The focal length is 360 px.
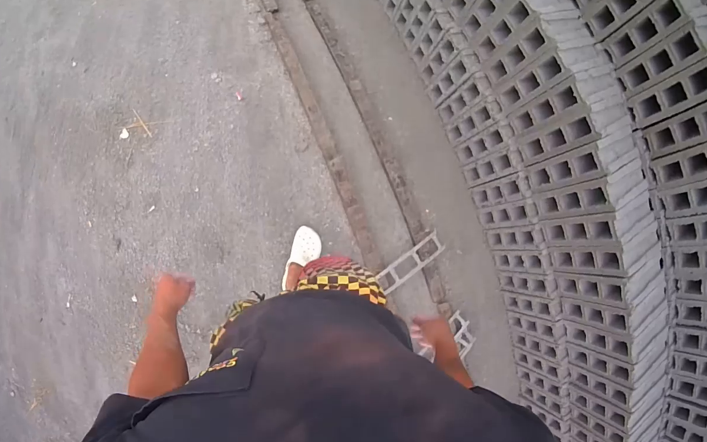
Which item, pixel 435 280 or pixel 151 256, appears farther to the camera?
pixel 435 280

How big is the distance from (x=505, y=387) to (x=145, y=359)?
158.9 cm

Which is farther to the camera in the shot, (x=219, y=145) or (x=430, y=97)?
(x=430, y=97)

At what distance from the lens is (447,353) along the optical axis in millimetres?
609

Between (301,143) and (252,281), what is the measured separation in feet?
1.892

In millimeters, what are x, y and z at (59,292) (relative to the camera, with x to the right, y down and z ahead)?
(-1253, 334, 1165)

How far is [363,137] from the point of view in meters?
1.460

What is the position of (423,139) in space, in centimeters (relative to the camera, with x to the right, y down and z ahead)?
(31.0, -34.7, 152.5)

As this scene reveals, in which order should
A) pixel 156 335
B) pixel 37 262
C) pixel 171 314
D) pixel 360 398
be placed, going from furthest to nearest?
pixel 37 262
pixel 171 314
pixel 156 335
pixel 360 398

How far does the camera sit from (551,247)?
113.7cm

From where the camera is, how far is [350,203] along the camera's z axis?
1.399 meters

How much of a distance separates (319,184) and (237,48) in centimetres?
70.8

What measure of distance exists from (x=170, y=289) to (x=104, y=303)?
95.9cm

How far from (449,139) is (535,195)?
1.655ft

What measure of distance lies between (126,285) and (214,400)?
1.321 meters

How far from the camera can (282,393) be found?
218 millimetres

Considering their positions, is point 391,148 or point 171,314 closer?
point 171,314

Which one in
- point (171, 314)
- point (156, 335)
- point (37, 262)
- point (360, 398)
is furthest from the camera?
point (37, 262)

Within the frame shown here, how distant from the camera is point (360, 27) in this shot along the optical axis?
153.1 cm

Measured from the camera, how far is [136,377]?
0.394 meters

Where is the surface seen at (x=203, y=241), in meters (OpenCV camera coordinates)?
(-0.578, 0.082, 1.316)

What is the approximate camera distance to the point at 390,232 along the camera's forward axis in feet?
4.730

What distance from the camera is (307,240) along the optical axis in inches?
53.09
